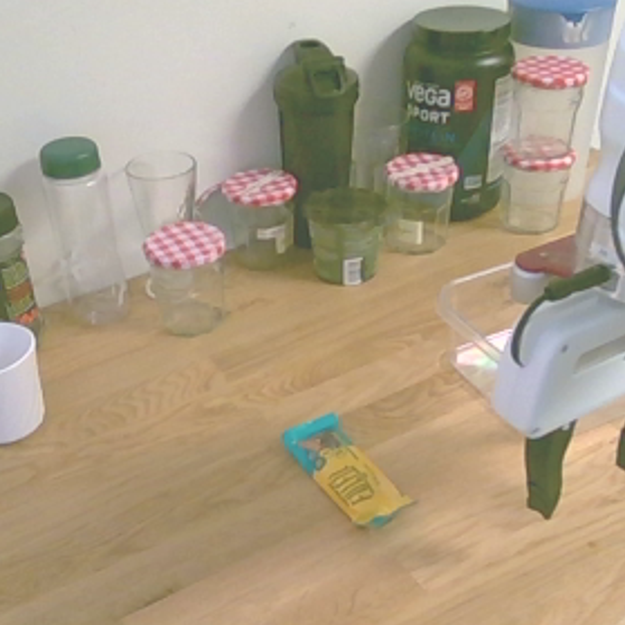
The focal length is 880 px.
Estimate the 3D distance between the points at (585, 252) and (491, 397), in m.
0.10
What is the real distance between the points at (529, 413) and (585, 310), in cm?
6.6
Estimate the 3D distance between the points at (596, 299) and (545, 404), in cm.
6.8
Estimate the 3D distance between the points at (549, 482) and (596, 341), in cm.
11.7
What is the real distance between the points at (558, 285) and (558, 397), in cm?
6.9
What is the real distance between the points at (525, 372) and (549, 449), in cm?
8.4
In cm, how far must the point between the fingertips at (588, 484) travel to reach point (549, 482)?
6.3
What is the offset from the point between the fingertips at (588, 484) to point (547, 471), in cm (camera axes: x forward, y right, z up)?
-4.9, -4.6, 1.5
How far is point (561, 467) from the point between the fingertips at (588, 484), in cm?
7.1
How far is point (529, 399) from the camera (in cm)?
50.7
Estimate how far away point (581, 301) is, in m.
0.51
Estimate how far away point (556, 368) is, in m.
0.50
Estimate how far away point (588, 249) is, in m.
0.51
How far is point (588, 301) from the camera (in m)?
0.51
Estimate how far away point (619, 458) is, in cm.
64.7
